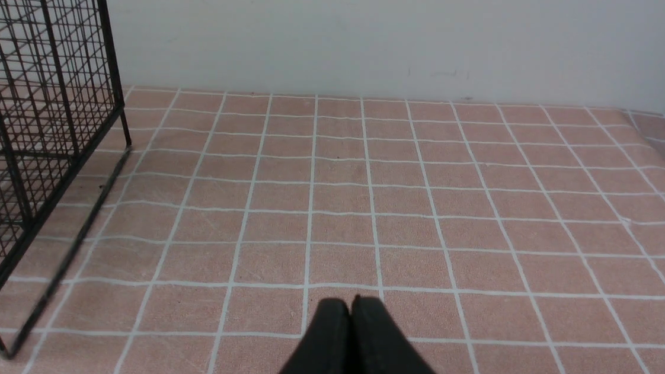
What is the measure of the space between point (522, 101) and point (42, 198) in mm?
479

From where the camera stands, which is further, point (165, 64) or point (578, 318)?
point (165, 64)

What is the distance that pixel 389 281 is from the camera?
0.36 metres

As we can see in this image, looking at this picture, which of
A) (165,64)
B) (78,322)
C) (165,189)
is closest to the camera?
(78,322)

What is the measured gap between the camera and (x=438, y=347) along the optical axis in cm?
31.9

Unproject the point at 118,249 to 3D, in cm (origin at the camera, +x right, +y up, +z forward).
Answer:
(-14.9, -4.3, 37.4)

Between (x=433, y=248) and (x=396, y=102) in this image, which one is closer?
(x=433, y=248)

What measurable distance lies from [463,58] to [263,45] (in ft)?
0.69

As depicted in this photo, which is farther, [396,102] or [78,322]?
[396,102]

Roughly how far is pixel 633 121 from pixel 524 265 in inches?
11.77

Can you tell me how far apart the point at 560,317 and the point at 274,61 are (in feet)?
1.25

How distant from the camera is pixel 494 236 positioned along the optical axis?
1.334ft

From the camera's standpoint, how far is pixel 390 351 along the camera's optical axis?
89 mm

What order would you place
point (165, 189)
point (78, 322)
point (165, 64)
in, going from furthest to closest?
point (165, 64)
point (165, 189)
point (78, 322)

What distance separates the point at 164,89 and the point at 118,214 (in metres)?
0.22

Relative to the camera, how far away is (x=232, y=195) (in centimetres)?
43.1

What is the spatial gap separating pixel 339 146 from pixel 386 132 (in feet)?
0.18

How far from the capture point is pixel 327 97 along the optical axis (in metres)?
0.59

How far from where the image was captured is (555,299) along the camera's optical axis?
356mm

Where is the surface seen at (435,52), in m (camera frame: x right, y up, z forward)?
(0.107, 0.141, 0.566)

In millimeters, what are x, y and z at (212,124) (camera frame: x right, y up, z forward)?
(-117, 61, 528)

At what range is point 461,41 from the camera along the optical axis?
558mm

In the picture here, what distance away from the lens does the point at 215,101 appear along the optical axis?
0.57 m
